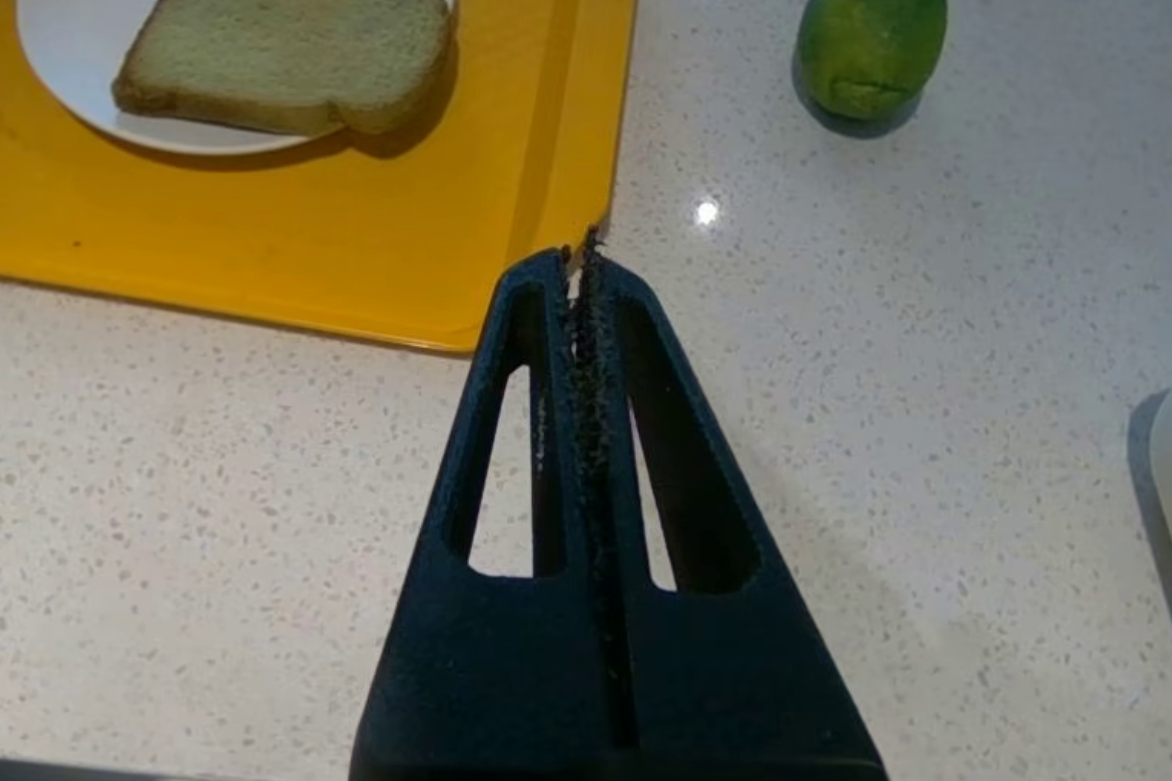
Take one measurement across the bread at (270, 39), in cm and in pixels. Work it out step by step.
True size ≈ 13.9 cm
Endpoints: (147, 19), (443, 68)
Size in the image = sqrt((443 - 147)^2 + (68 - 19)^2) = 300 px
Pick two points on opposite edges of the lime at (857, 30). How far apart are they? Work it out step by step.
True size ≈ 5.9 cm
Endpoints: (803, 17), (939, 51)
Size in the image = sqrt((939 - 803)^2 + (51 - 17)^2) = 140 px
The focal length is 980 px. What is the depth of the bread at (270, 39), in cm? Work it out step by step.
Depth = focal length * true size / size in the image = 980 * 13.9 / 300 = 45.4 cm
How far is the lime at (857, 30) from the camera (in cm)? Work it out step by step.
Depth = focal length * true size / size in the image = 980 * 5.9 / 140 = 41.3 cm
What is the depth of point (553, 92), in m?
0.439
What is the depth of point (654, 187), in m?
0.438
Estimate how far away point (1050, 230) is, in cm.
43.9
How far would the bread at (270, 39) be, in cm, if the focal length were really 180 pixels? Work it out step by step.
Depth = focal length * true size / size in the image = 180 * 13.9 / 300 = 8.3 cm
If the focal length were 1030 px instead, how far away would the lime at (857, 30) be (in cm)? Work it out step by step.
Depth = focal length * true size / size in the image = 1030 * 5.9 / 140 = 43.4 cm
